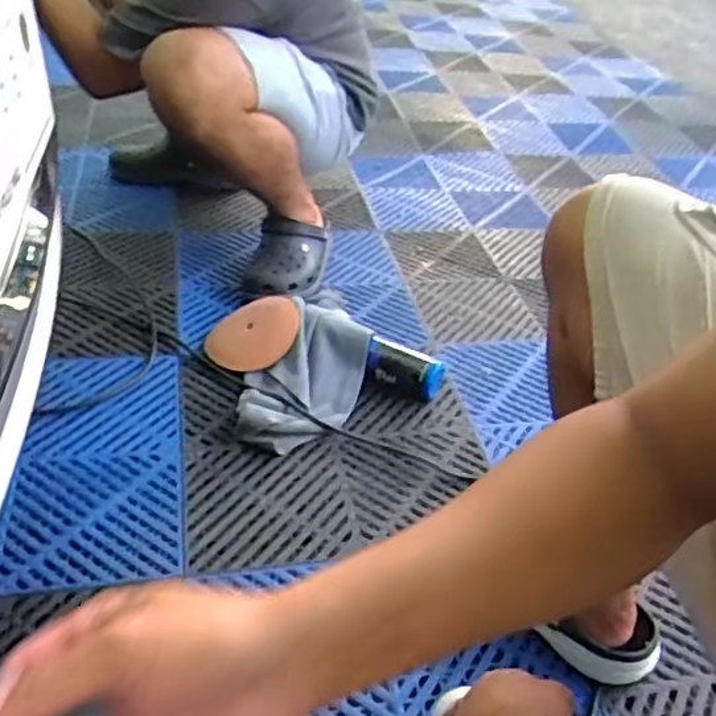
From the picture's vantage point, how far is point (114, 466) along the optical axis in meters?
0.95

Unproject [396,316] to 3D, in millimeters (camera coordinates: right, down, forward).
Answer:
(65, -70, 1277)

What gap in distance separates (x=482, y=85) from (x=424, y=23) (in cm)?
47.1

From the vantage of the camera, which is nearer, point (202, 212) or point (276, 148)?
point (276, 148)

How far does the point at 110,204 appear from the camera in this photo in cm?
146.8

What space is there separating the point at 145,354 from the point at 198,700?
0.88m

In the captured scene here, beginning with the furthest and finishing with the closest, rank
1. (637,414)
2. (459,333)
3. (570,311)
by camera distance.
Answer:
(459,333)
(570,311)
(637,414)

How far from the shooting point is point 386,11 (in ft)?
8.35

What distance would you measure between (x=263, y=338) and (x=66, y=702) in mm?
842

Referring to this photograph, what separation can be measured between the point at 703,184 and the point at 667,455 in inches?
66.22

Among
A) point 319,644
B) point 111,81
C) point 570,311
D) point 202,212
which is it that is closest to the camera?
point 319,644

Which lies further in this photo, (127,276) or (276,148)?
(127,276)

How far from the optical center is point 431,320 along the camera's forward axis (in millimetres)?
1276

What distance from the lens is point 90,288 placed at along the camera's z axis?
3.951 feet

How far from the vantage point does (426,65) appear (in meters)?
2.17

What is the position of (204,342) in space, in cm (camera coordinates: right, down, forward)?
(-23.0, -2.3, 114.2)

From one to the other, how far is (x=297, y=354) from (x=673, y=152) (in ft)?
4.52

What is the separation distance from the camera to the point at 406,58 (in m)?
2.19

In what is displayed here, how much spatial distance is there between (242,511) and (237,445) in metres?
0.10

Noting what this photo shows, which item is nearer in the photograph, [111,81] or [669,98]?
[111,81]

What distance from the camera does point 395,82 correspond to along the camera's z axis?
2047 mm

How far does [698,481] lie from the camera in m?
0.39

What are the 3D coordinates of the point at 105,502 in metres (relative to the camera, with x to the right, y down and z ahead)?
(-0.298, 0.170, 0.898)
